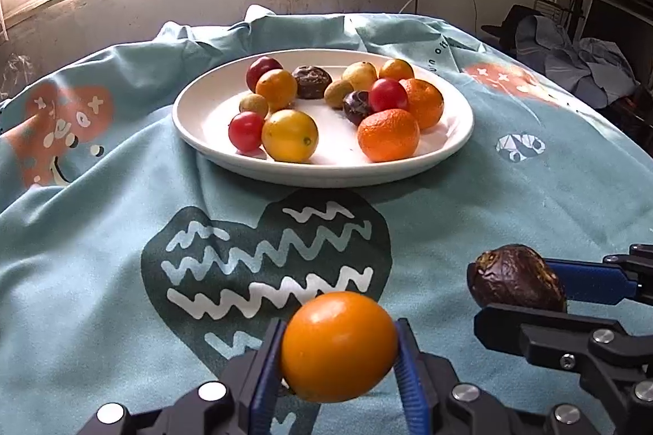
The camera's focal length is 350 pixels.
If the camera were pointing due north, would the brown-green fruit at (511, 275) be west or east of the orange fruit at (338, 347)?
East.
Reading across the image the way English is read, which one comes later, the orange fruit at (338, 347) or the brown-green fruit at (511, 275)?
The brown-green fruit.
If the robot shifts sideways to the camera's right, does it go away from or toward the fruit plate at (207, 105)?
Away from.
